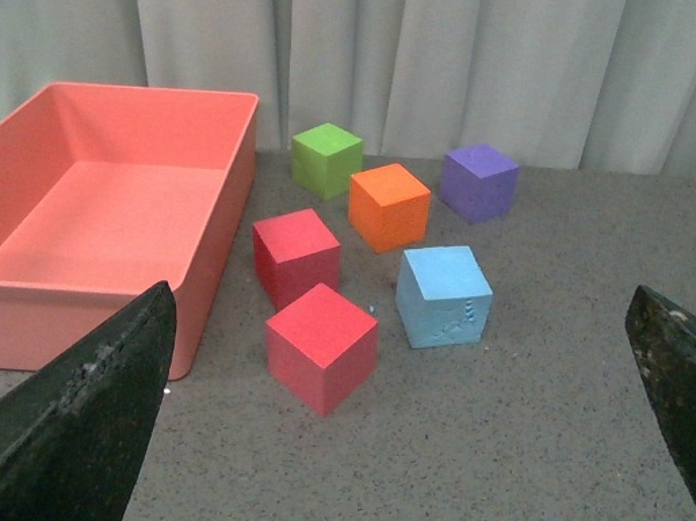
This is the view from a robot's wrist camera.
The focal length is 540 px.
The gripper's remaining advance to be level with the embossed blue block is 9.7 in.
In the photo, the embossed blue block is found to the right of the gripper.
